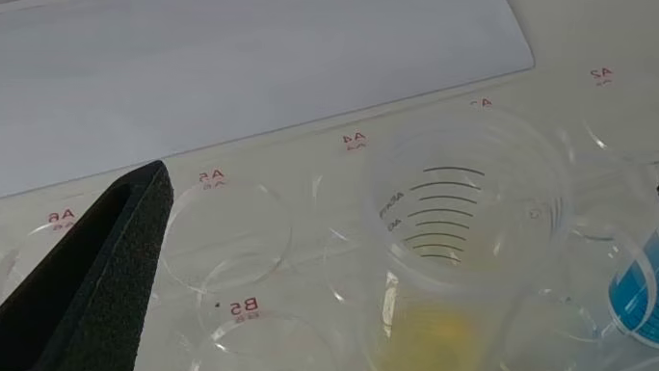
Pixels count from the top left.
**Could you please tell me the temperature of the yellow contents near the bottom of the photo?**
I'm afraid I can't tell its temperature from a photo.

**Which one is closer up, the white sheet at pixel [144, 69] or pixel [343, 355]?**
Pixel [343, 355]

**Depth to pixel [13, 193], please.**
Approx. 0.244 m

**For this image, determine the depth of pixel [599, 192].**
Approx. 0.235 m

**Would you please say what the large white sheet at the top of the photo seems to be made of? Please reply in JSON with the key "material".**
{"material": "paper"}

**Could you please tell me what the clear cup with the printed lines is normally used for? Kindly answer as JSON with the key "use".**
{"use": "holding and measuring liquids"}

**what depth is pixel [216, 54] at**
Approx. 0.279 m

